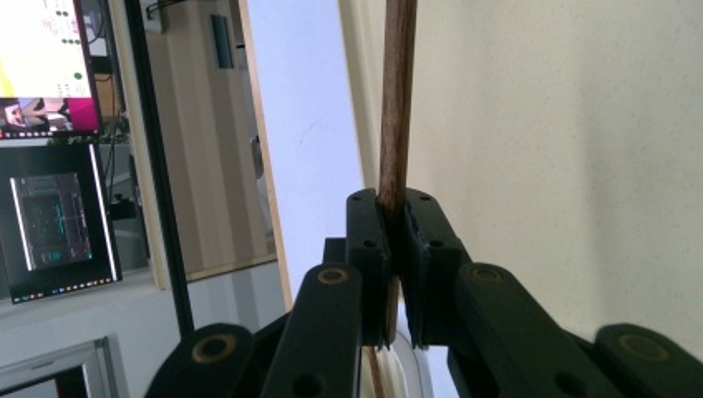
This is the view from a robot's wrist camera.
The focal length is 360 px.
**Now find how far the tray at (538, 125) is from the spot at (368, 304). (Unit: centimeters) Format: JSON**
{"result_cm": 12.3}

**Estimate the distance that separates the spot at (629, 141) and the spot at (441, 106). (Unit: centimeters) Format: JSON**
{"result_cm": 9.2}

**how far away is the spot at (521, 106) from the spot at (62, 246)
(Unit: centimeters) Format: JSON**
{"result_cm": 176.5}

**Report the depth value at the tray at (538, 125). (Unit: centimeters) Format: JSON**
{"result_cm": 15.6}

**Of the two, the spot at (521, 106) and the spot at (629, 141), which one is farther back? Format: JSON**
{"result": "spot at (521, 106)"}

